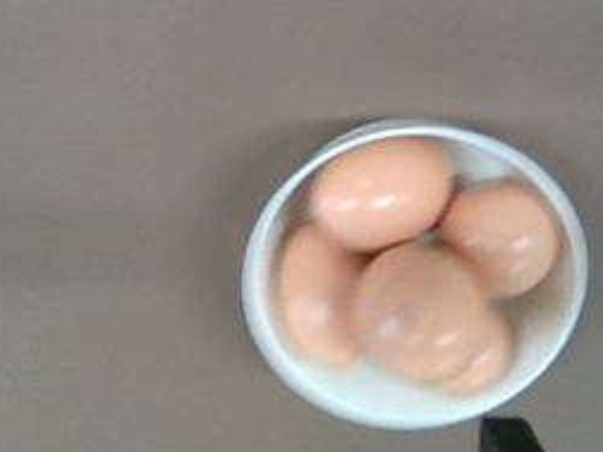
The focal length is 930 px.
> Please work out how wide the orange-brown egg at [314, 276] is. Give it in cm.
About 2.7 centimeters
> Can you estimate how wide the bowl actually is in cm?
About 12.1 centimeters
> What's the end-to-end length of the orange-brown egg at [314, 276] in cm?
About 4.6 centimeters
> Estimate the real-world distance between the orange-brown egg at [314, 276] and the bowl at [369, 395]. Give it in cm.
About 5.3 centimeters
